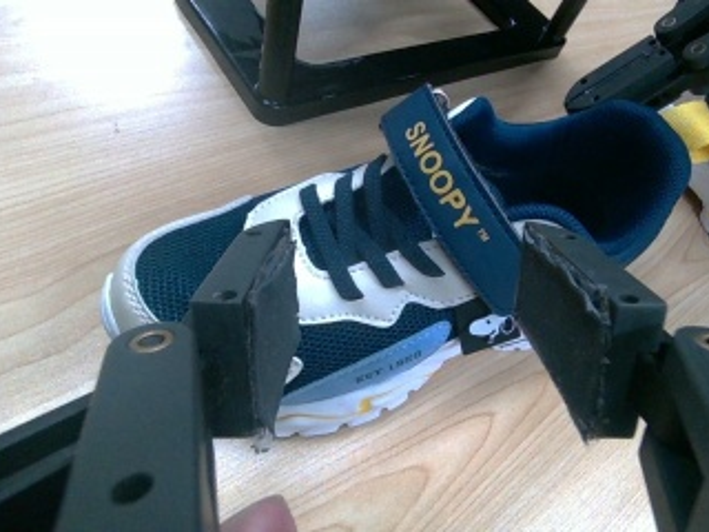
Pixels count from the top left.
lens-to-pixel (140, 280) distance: 155 mm
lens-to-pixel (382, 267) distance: 166 mm
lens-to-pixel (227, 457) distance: 176 mm
